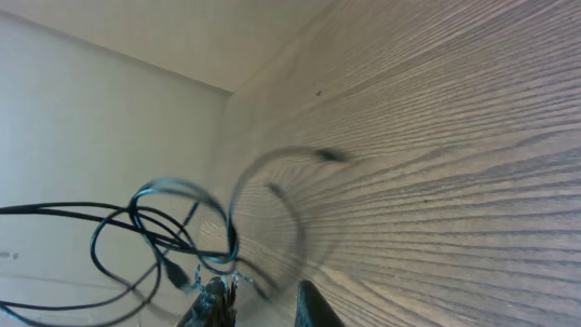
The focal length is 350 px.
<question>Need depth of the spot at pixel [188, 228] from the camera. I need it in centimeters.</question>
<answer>Maybe 100.5 centimeters.</answer>
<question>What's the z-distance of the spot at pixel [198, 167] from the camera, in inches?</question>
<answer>41.0 inches from the camera.</answer>
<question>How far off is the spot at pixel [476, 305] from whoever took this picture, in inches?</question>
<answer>Roughly 9.0 inches.</answer>
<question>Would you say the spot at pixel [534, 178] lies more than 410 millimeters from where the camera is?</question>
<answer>no</answer>
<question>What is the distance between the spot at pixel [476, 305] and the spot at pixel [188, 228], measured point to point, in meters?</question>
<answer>Roughly 0.887 meters in a straight line.</answer>
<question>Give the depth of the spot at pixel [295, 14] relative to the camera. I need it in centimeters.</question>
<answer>I'd estimate 59.2 centimeters.</answer>
